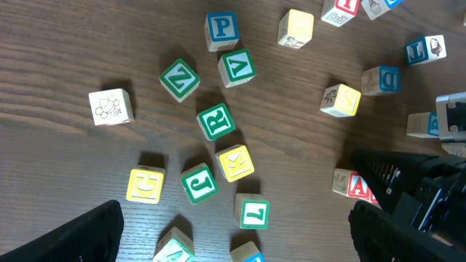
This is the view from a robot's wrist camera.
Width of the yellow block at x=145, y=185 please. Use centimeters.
3.2 centimeters
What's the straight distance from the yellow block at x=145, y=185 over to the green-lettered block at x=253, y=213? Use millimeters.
112 millimeters
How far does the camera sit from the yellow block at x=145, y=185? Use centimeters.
22.4 centimeters
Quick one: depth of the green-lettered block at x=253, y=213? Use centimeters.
24.7 centimeters
